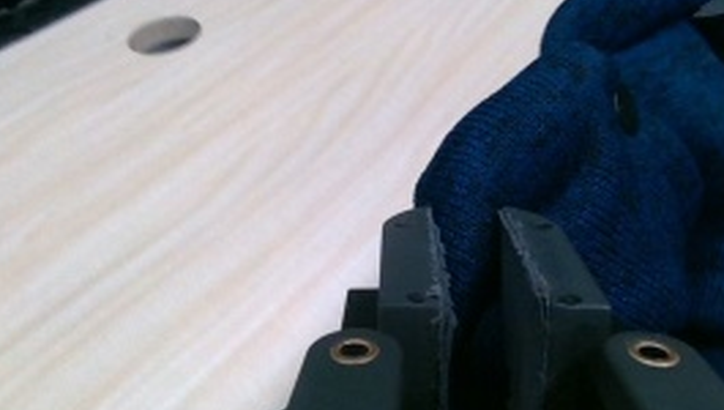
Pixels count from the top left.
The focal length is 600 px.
Operator: How far apart are the point at [586, 381] and the point at [419, 50] in real space, point to point?
Robot: 336 mm.
Operator: How far away does the point at [342, 192] sit from the point where this was shot?
Robot: 301 mm.
Operator: So how far is the point at [200, 206] from the point at [342, 192]?
Robot: 71 mm.
Operator: Length of the straight line joining the point at [66, 105] and the point at [99, 140]?
Robot: 48 mm.
